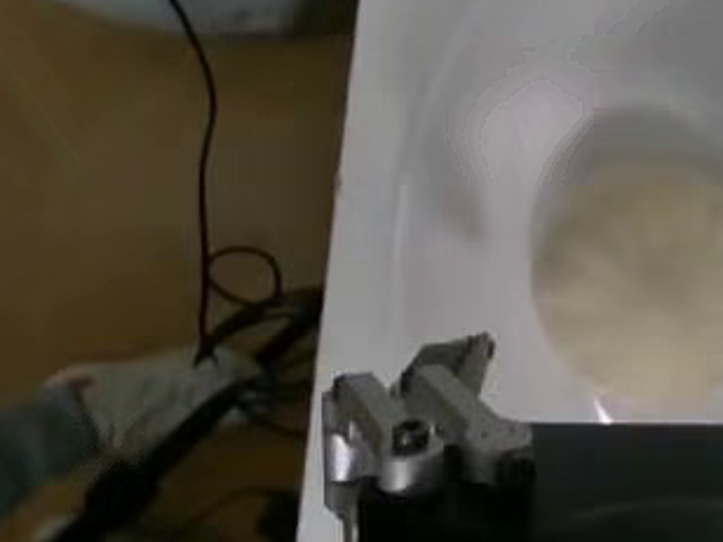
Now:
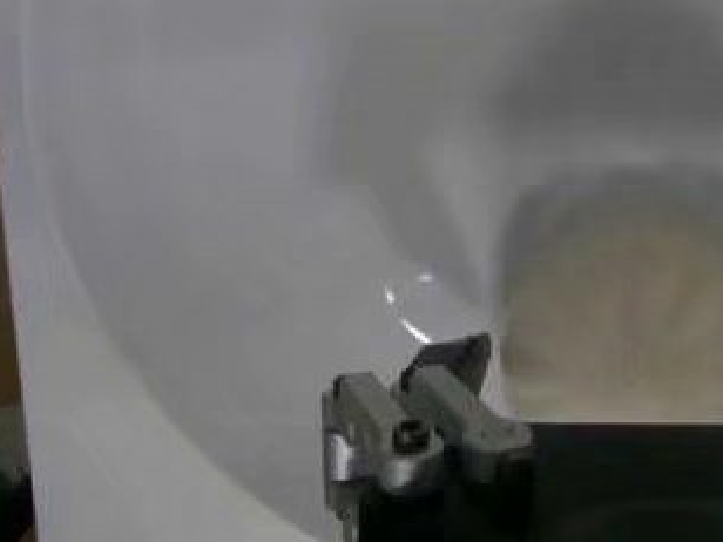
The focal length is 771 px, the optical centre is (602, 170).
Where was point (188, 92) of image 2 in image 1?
[508, 213]
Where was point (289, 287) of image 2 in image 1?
[552, 389]
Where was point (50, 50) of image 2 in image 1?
[416, 166]
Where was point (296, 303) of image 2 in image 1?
[555, 404]
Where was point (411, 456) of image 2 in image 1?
on the gripper
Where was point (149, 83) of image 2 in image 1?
[481, 202]
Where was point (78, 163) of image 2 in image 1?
[415, 260]
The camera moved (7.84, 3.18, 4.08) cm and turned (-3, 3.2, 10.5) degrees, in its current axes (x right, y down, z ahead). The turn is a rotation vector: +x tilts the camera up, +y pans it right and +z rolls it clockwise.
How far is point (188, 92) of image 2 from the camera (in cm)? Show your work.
In image 1: (508, 213)
Lens distortion: small
Corrected for the turn = (508, 213) rotated by (3, -3.2, -10.5) degrees = (470, 193)
Parallax in x = 470 - 188 = 282 px
Pixels from centre = 470 - 602 = -132 px
Depth = (focal length * move right - pixels from centre * move ahead) / parallax = (771 * 7.84 - (-132) * 4.08) / 282 = (6044.64 - (-538.56)) / 282 = 6583.2 / 282 = 23.3 cm
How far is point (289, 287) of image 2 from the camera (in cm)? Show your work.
In image 1: (552, 389)
Lens distortion: small
Corrected for the turn = (552, 389) rotated by (3, -3.2, -10.5) degrees = (547, 356)
Parallax in x = 547 - 289 = 258 px
Pixels from centre = 547 - 602 = -55 px
Depth = (focal length * move right - pixels from centre * move ahead) / parallax = (771 * 7.84 - (-55) * 4.08) / 258 = (6044.64 - (-224.4)) / 258 = 6269.04 / 258 = 24.3 cm
